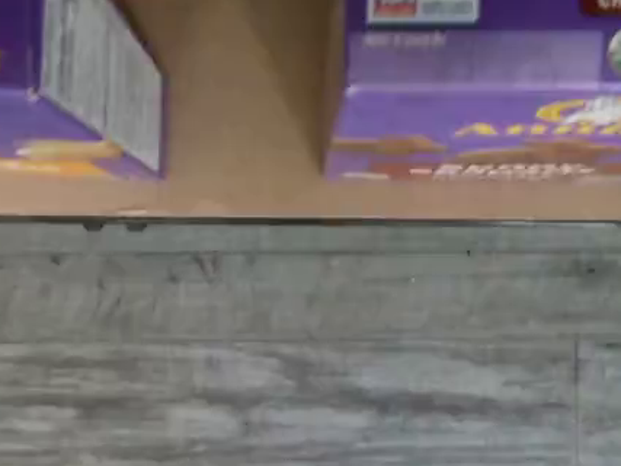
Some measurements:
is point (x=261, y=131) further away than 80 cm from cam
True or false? false
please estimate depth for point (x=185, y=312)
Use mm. roughly 465 mm
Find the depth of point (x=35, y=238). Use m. roughly 0.465 m
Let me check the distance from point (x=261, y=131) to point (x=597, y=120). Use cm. roughly 19.0 cm
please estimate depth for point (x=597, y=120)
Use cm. roughly 24.0 cm
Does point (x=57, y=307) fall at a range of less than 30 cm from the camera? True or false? false
